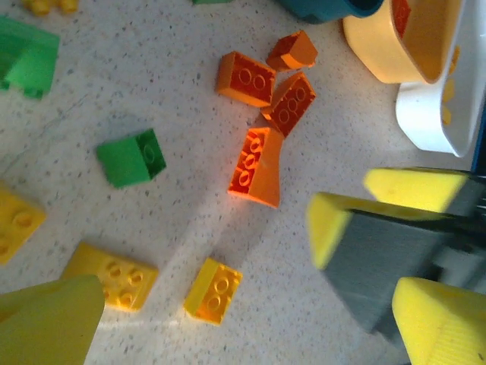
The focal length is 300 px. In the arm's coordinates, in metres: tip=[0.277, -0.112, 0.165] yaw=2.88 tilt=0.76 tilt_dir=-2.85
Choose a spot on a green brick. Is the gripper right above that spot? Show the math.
Green brick: at (132, 160)
Spot straight below the gripper: (113, 212)
Gap right in the image ≈ 0.006 m
Gap up in the image ≈ 0.038 m
Image right, in the arm's axes = (cos(yaw), sin(yaw)) = (cos(2.88), sin(2.88)) = (-0.966, 0.259)
Image up, in the arm's axes = (-sin(yaw), cos(yaw)) = (-0.259, -0.966)
Move = gap right × image right + gap up × image up = 0.006 × (-0.966, 0.259) + 0.038 × (-0.259, -0.966) = (-0.016, -0.035) m
Target = tip + move = (0.277, -0.112) + (-0.016, -0.035) = (0.261, -0.147) m
Length of the move = √((-0.016)² + (-0.035)²) = 0.038 m
Lined up (within 0.02 m)? 0.038 ≥ 0.02, so no
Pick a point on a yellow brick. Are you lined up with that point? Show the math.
Yellow brick: at (20, 218)
Spot straight below the gripper: (113, 212)
Gap right in the image ≈ -0.055 m
Gap up in the image ≈ 0.010 m, ignoring height (the point only appears below the landing spot because of the viewpoint)
Image right, in the arm's axes = (cos(yaw), sin(yaw)) = (cos(2.88), sin(2.88)) = (-0.966, 0.259)
Image up, in the arm's axes = (-sin(yaw), cos(yaw)) = (-0.259, -0.966)
Move = gap right × image right + gap up × image up = -0.055 × (-0.966, 0.259) + 0.010 × (-0.259, -0.966) = (0.051, -0.024) m
Target = tip + move = (0.277, -0.112) + (0.051, -0.024) = (0.328, -0.136) m
Length of the move = √(0.051² + (-0.024)²) = 0.056 m
Lined up (within 0.02 m)? 0.056 ≥ 0.02, so no
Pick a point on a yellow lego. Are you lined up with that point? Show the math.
Yellow lego: at (216, 283)
Spot straight below the gripper: (113, 212)
Gap right in the image ≈ 0.075 m
Gap up in the image ≈ -0.067 m
Image right, in the arm's axes = (cos(yaw), sin(yaw)) = (cos(2.88), sin(2.88)) = (-0.966, 0.259)
Image up, in the arm's axes = (-sin(yaw), cos(yaw)) = (-0.259, -0.966)
Move = gap right × image right + gap up × image up = 0.075 × (-0.966, 0.259) + (-0.067) × (-0.259, -0.966) = (-0.055, 0.084) m
Target = tip + move = (0.277, -0.112) + (-0.055, 0.084) = (0.222, -0.028) m
Length of the move = √((-0.055)² + 0.084²) = 0.100 m
Lined up (within 0.02 m)? 0.100 ≥ 0.02, so no
